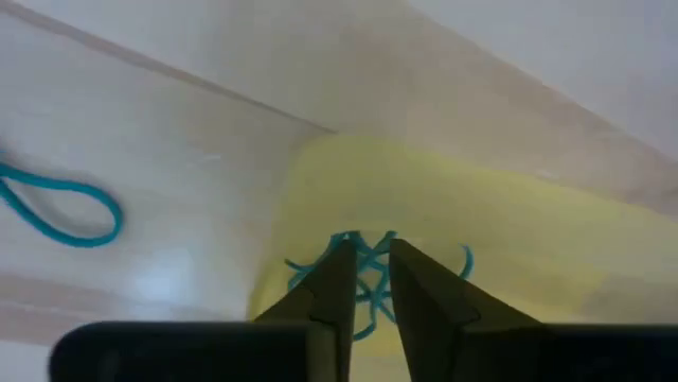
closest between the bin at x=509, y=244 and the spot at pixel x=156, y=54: The spot at pixel x=156, y=54
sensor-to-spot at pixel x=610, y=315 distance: 19.2 centimetres
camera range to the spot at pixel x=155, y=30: 9.6 centimetres
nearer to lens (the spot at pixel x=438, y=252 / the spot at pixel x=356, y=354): The spot at pixel x=438, y=252
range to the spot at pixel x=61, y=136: 10.7 centimetres
